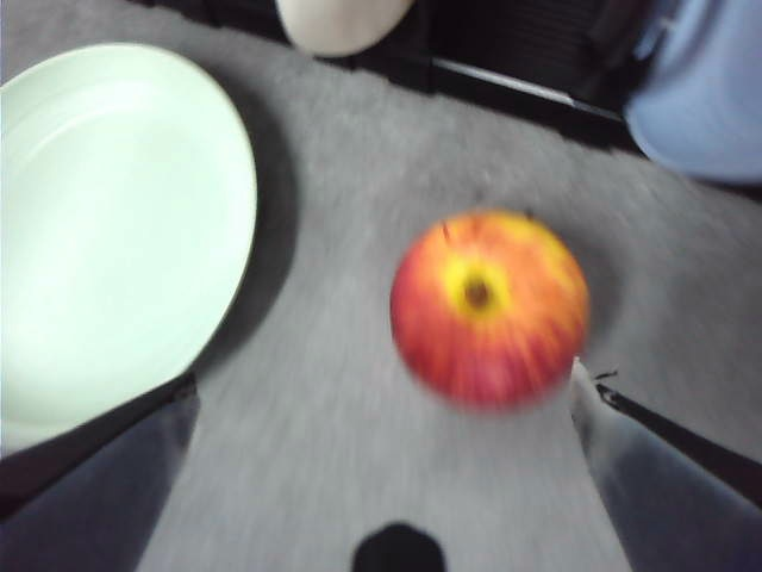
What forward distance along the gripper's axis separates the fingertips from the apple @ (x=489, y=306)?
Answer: 0.052 m along the approach axis.
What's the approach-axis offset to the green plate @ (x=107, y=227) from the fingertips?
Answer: 0.163 m more.
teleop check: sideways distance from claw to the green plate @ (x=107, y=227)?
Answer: That's 0.150 m left.
